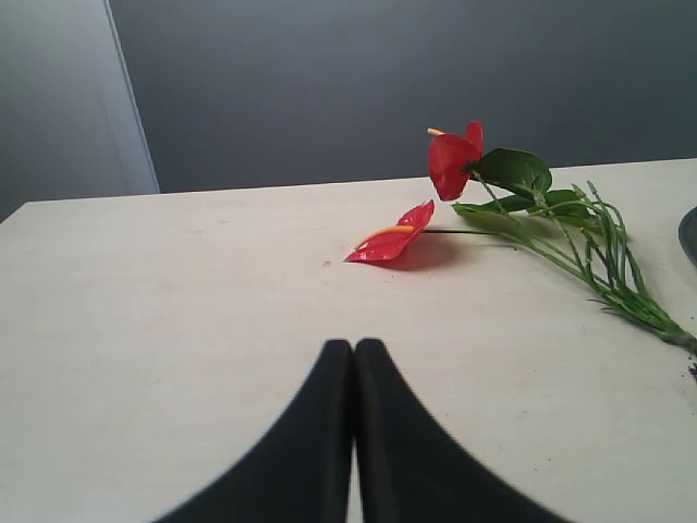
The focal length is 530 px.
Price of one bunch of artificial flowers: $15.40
For this image, determine the depth of the spot at pixel (208, 335). Give it in inches. Reply in plain English.
Maybe 17.8 in.
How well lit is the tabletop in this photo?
The tabletop is brightly and fairly evenly lit.
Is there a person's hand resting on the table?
No, there isn't.
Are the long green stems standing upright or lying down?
The green stems are lying down on the table.
Estimate the camera's range to the flower seen at (453, 163). Give it in inches. Reply in plain English.
It's roughly 21.8 in from the lens.
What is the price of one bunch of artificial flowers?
$15.40
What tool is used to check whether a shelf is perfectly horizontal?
A spirit level
